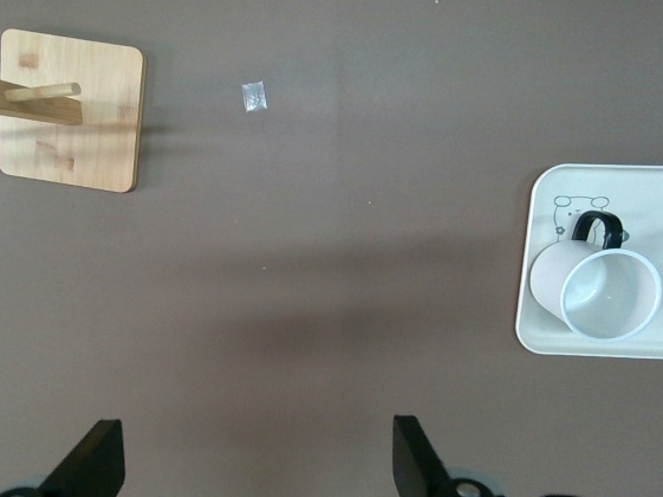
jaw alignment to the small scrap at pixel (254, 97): left 0.029 m; up 0.205 m
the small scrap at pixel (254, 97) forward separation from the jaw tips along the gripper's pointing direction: 0.362 m
